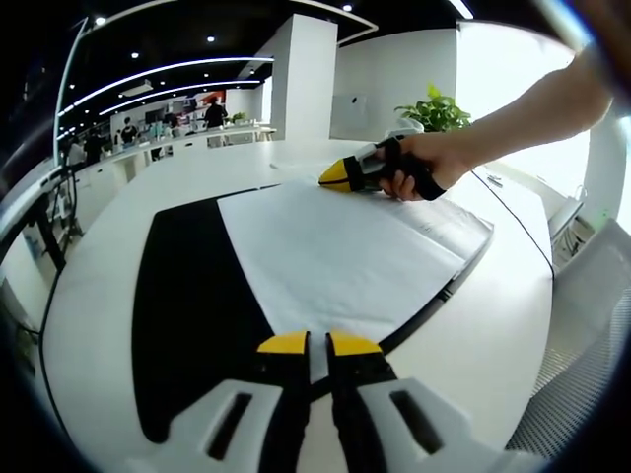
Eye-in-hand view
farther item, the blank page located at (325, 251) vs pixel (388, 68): pixel (388, 68)
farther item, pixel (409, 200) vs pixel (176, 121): pixel (176, 121)
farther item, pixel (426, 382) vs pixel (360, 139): pixel (360, 139)
